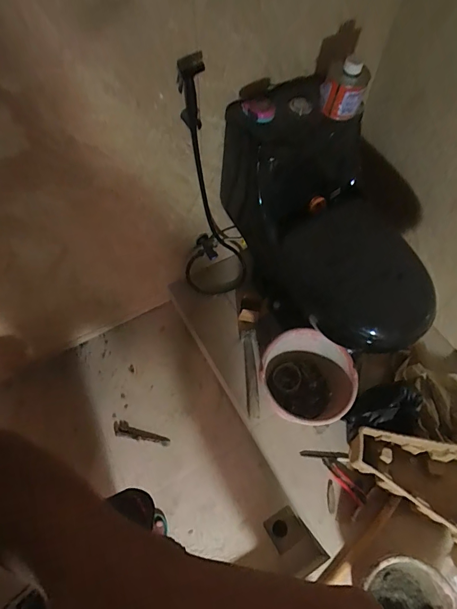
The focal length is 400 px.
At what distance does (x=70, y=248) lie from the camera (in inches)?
49.80

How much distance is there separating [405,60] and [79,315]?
126.9 centimetres

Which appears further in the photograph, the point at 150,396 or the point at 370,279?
the point at 150,396

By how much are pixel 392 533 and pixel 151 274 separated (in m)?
1.079

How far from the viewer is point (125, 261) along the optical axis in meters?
1.348

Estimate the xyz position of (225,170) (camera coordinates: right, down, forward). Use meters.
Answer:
(-0.008, -0.391, 1.156)

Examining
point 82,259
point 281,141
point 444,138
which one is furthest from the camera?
point 82,259

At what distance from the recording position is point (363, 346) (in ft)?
3.515

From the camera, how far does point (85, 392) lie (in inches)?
54.82

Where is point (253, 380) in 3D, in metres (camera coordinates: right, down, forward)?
(0.082, 0.246, 1.287)

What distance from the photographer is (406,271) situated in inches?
39.74

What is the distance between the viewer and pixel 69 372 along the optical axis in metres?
1.411

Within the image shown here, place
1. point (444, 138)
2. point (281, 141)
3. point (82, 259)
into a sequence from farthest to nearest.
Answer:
point (82, 259)
point (444, 138)
point (281, 141)

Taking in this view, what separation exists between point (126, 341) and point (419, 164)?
113.7cm

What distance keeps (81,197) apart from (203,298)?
548 mm

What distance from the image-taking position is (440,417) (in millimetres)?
1230

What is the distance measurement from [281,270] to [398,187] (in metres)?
0.435

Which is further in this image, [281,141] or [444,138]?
[444,138]

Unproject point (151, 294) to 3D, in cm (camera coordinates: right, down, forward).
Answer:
(-28.2, -3.6, 146.1)

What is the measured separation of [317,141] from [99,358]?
1007mm

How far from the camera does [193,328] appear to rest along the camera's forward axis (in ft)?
4.683

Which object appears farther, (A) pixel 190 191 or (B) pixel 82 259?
(B) pixel 82 259

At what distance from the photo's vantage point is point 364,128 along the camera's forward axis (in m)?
1.291
